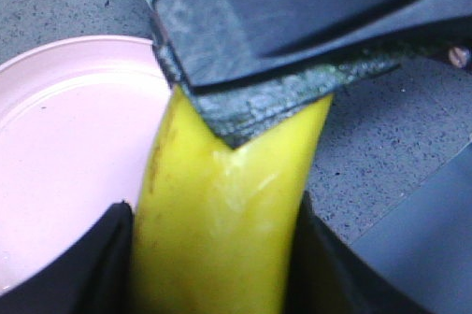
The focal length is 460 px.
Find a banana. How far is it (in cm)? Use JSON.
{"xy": [217, 210], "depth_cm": 10.0}
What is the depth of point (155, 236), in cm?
10.4
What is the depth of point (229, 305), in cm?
10.2
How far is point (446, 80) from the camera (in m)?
0.349
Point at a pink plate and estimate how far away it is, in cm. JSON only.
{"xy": [45, 144], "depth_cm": 29.1}
